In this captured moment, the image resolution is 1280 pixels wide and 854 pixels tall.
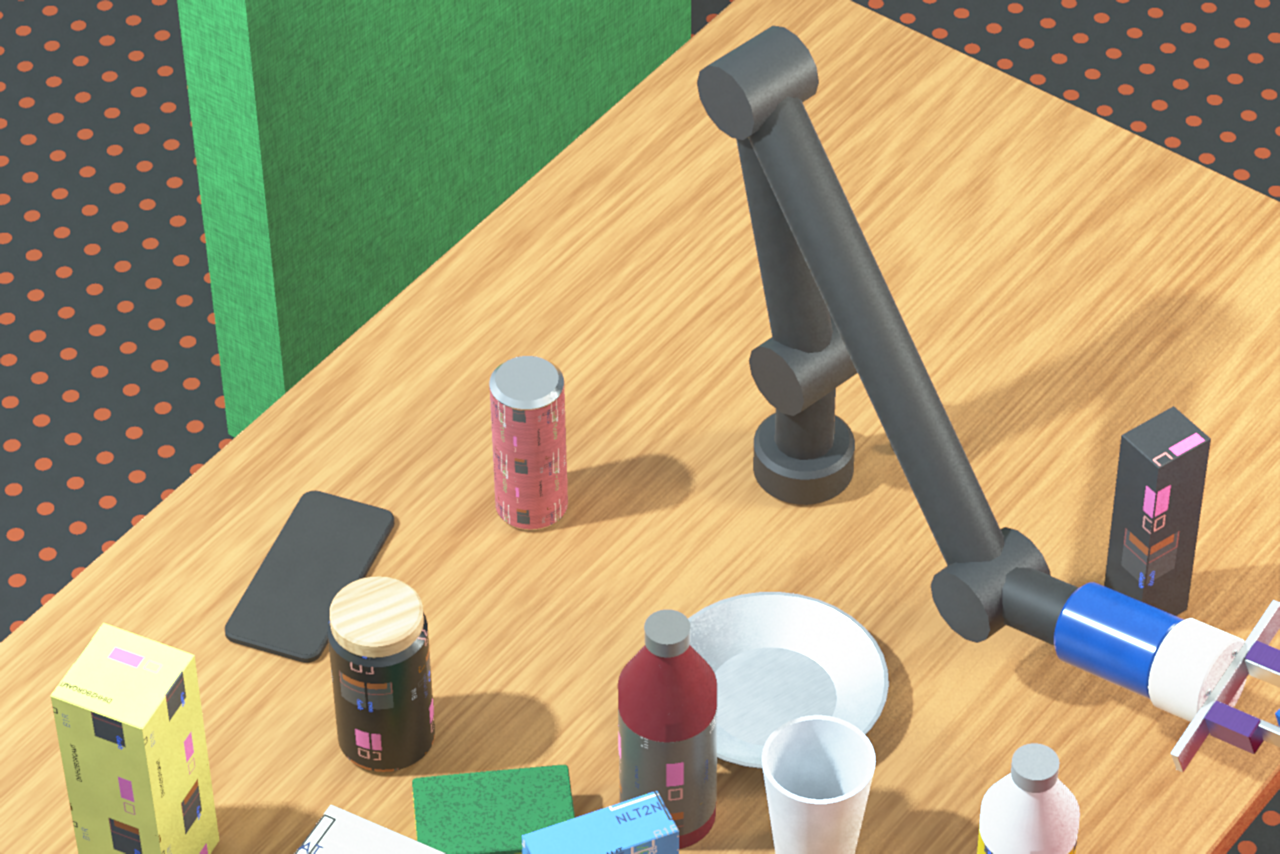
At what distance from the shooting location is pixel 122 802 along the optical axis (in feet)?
8.451

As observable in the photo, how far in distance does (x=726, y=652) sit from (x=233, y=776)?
1.169 feet

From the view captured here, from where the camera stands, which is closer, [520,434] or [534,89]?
[520,434]

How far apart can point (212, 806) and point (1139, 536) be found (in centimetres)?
66.2

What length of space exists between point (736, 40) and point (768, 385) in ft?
1.688

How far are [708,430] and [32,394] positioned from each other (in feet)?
4.921

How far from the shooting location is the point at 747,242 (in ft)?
10.154

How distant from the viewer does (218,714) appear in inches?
108.89

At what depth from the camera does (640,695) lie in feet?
8.477

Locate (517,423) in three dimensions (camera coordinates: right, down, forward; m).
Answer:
(-0.087, -0.002, 2.800)

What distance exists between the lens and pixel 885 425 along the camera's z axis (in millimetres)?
2711

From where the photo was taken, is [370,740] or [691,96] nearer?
[370,740]

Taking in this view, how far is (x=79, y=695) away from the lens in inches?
99.44

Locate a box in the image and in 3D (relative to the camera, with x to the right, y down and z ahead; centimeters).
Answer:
[1157,511], at (35.4, 5.8, 271.5)

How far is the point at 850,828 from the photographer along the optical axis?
2616mm

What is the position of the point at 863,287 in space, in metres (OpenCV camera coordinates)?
(0.152, -0.095, 2.693)

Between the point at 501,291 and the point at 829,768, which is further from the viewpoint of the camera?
the point at 501,291

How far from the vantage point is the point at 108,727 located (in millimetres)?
2522
